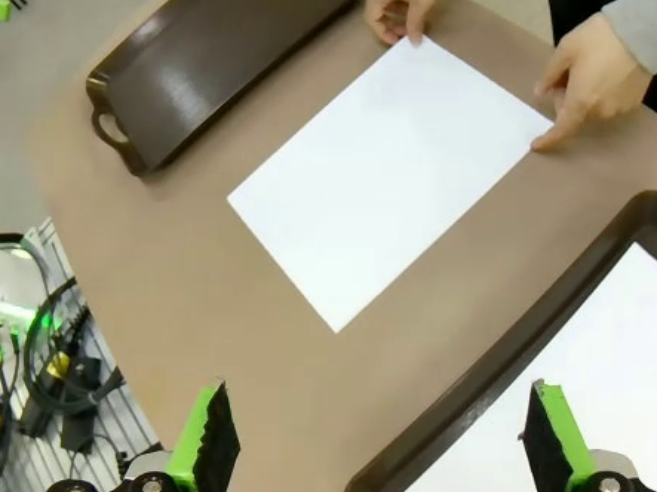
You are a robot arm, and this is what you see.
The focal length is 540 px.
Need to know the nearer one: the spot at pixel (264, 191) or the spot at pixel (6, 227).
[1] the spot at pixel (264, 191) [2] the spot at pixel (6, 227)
[1] the spot at pixel (264, 191)
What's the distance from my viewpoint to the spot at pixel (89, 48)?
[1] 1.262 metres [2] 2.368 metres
[2] 2.368 metres
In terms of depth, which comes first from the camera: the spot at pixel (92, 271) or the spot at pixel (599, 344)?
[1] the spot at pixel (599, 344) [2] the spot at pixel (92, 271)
[1] the spot at pixel (599, 344)
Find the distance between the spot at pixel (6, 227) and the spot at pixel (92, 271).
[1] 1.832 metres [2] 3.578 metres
[1] 1.832 metres
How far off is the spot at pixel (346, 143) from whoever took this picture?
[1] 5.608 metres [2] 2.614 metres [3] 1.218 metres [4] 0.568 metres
[4] 0.568 metres
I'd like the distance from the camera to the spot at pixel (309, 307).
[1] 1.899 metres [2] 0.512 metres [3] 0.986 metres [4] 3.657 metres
[2] 0.512 metres
